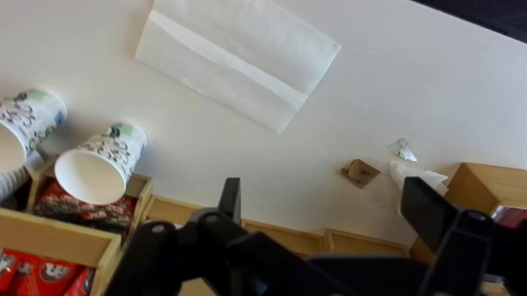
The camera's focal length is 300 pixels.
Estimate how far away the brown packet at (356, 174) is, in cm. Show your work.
True size ≈ 4.0 cm
Endpoints: (351, 182), (366, 163)
Size in pixels = sqrt((366 - 351)^2 + (182 - 163)^2) = 24 px
Depth = focal length * true size / size in pixels = 300 * 4.0 / 24 = 50.0 cm
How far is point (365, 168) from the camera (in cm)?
48.5
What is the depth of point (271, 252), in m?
0.089
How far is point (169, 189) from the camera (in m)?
0.531
